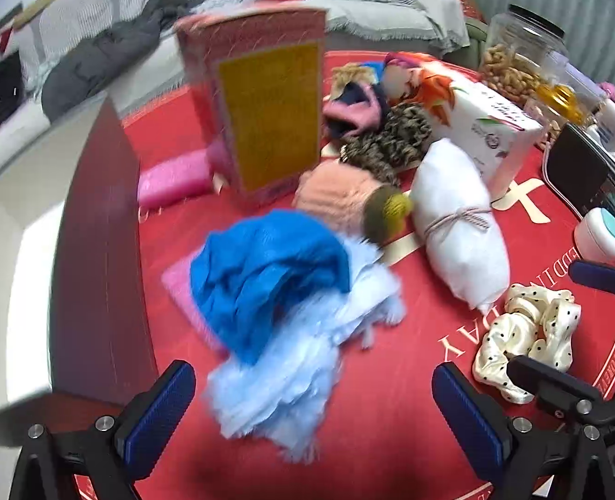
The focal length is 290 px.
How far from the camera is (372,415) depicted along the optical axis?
14.1 centimetres

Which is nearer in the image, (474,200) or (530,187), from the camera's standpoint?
(474,200)

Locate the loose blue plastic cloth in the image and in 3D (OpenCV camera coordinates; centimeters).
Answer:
[263, 274], at (-1.7, 0.9, 10.8)

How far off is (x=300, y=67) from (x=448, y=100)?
128 mm

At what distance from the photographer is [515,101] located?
0.345 meters

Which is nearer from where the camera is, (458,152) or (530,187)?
(458,152)

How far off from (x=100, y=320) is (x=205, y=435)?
89 mm

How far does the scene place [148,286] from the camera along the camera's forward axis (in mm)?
190

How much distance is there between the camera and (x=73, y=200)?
11.5 cm

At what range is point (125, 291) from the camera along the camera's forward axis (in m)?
0.154

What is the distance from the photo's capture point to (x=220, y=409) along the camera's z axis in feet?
0.365

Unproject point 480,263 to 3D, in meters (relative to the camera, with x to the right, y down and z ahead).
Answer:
(0.105, 0.006, 0.150)

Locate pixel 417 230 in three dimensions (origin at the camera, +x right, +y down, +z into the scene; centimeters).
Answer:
(7.9, -1.5, 19.5)

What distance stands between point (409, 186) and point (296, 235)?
0.165 meters

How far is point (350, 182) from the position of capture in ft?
0.562

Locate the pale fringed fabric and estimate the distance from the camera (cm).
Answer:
(291, 367), 12.3 cm

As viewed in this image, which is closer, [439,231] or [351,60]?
[439,231]

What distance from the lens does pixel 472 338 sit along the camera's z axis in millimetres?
164

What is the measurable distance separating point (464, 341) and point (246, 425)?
14.6 cm
